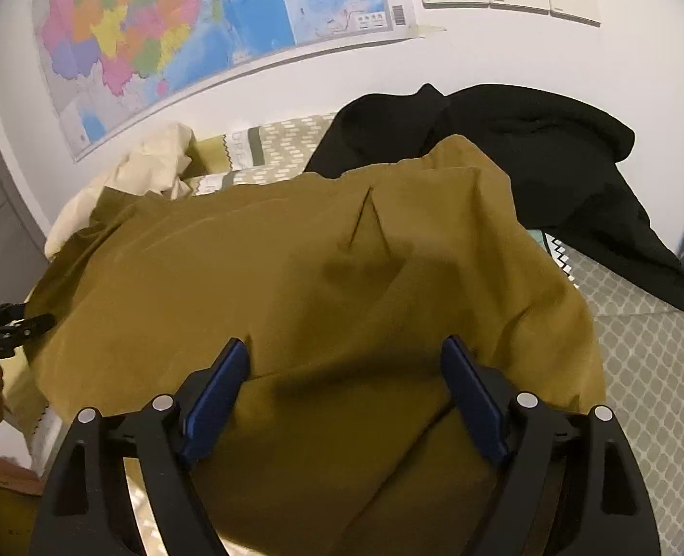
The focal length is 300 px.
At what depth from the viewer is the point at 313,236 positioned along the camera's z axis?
0.536ft

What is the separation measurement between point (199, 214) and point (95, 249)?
128 mm

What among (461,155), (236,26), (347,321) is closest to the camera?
(347,321)

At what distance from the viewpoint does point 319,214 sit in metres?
0.184

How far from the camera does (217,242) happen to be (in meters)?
0.180

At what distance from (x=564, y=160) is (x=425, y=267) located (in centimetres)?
21.6

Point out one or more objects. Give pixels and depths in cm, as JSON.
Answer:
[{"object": "black garment", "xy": [535, 156], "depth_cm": 22.0}]

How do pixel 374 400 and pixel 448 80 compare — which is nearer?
pixel 374 400

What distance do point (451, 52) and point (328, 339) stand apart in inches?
15.61

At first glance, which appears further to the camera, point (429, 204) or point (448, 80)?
point (448, 80)

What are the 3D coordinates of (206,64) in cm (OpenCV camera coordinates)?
(-22.2, -34.6, 35.8)

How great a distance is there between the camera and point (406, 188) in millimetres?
177

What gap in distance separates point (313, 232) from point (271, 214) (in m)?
0.047

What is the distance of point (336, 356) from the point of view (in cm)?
11.2

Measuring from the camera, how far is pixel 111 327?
0.467ft

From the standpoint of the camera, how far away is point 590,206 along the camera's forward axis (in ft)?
0.557

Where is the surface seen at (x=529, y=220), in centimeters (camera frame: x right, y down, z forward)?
(15.2, -4.6, 20.5)

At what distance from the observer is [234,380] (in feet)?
0.319
